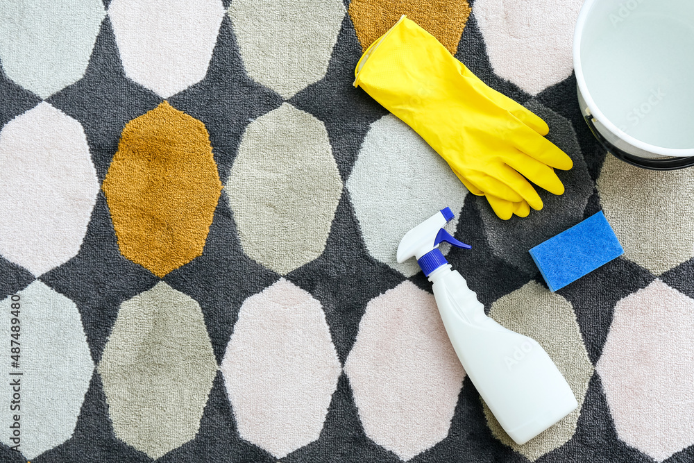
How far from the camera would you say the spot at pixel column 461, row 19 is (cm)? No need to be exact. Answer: 73 cm
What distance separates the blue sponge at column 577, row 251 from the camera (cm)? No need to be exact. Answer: 70 cm
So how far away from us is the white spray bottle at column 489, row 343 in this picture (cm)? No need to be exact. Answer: 68 cm
